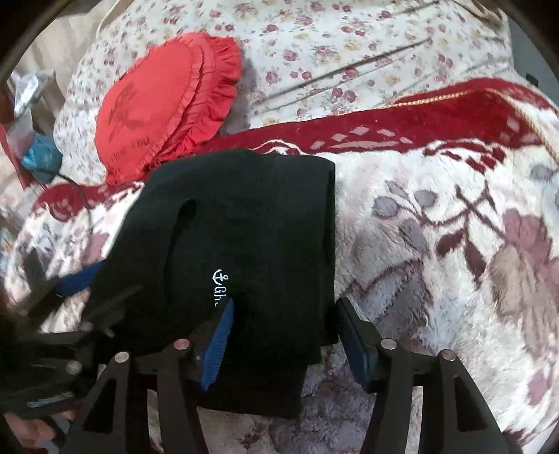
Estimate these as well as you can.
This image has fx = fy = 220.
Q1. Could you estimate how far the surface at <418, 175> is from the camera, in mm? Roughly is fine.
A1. 170

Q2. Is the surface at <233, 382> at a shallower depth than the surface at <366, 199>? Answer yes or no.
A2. yes

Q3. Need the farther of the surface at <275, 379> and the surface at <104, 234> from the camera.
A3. surface at <104, 234>

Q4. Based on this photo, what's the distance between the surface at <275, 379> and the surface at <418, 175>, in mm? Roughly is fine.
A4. 209

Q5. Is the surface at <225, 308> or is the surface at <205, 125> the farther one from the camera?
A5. surface at <205, 125>

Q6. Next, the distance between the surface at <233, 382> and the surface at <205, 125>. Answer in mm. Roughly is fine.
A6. 373

